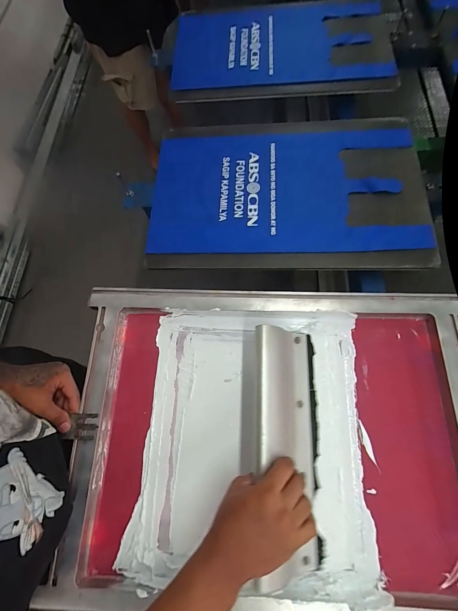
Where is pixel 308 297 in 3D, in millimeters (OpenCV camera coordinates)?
(147, -14, 514)

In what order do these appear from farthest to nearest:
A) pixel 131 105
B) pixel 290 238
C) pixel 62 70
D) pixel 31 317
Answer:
pixel 62 70 → pixel 31 317 → pixel 131 105 → pixel 290 238

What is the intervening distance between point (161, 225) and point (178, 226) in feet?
0.134

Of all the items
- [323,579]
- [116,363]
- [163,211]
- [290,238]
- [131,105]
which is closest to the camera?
[323,579]

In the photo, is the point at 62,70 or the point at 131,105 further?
the point at 62,70

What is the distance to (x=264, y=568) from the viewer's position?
31.5cm

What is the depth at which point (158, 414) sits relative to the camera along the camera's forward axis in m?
0.480

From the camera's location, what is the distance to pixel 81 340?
5.312 feet

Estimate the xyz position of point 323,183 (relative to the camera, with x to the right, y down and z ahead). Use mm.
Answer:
(215, -278, 640)

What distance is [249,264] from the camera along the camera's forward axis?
59.2cm

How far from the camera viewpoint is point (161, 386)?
49.5cm

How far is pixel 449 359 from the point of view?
46.9cm

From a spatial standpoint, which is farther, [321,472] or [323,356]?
[323,356]

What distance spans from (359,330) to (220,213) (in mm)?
383

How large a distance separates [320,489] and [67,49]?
2.681m

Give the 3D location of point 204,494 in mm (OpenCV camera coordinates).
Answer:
(-39, 303, 450)

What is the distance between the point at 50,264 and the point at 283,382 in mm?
1595

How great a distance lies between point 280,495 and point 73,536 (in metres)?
0.309

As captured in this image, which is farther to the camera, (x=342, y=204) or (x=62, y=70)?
(x=62, y=70)

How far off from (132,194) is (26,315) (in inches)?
48.53

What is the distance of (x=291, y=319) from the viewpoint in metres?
0.519

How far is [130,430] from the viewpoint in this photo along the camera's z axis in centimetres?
100.2

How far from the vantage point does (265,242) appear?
602mm
